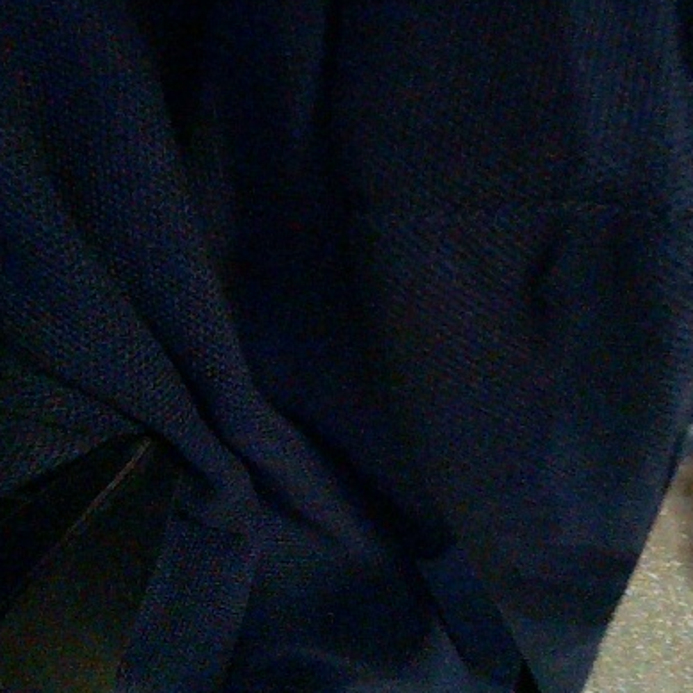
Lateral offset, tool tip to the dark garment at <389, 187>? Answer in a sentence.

The side offset from the fingertips to the dark garment at <389, 187> works out to 1.0 centimetres to the left.

